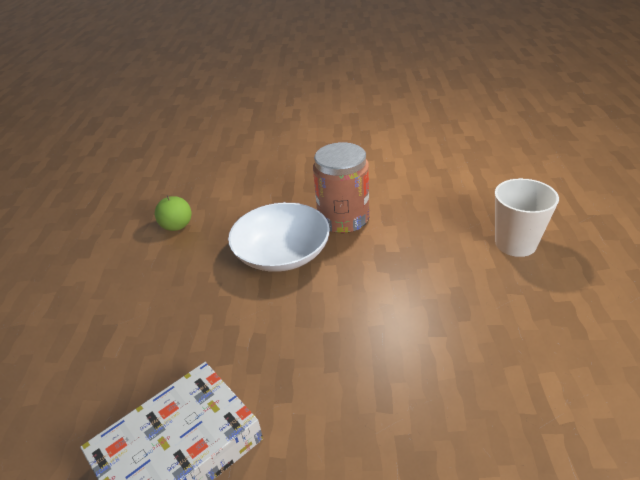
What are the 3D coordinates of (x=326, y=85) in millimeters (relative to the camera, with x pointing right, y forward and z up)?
(17, 1336, 410)

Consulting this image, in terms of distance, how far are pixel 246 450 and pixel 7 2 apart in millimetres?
2694

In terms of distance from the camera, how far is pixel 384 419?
1.883 ft

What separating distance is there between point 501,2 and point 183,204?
4.964 ft

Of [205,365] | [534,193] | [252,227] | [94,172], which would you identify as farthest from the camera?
[94,172]

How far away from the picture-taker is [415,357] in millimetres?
637

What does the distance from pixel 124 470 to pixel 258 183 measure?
1.942 ft

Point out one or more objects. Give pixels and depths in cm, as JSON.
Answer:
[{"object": "box", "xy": [177, 433], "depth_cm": 53.5}, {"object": "cup", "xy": [520, 224], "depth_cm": 72.0}]

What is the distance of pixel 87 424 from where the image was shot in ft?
1.960

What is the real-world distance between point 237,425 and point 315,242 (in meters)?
0.346

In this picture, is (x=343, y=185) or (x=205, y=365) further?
(x=343, y=185)

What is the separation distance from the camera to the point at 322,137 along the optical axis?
111.2cm

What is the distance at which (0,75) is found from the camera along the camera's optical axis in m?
1.592

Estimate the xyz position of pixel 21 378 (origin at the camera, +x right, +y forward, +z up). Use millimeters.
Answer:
(-390, 658, -181)

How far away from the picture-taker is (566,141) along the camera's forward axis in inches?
40.19

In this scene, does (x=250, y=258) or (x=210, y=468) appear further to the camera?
(x=250, y=258)

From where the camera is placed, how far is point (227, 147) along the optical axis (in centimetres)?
110.8

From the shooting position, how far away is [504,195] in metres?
0.771
